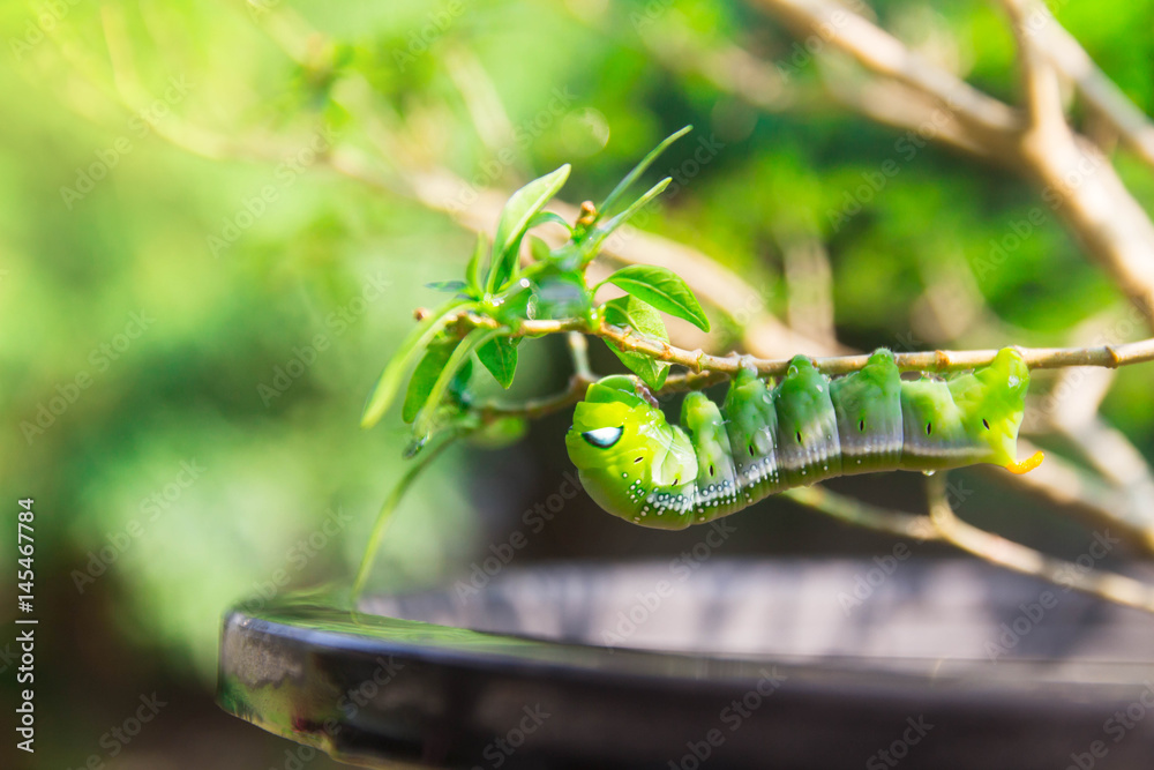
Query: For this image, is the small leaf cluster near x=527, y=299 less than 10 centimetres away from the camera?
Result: No.
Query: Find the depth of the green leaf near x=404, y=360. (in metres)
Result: 0.168 metres.
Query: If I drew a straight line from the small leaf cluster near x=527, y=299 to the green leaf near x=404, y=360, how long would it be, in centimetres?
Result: 2.9 centimetres.
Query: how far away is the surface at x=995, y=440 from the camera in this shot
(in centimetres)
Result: 22.8 centimetres.
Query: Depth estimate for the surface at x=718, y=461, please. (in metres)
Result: 0.239 metres.
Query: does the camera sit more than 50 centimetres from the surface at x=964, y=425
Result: No.
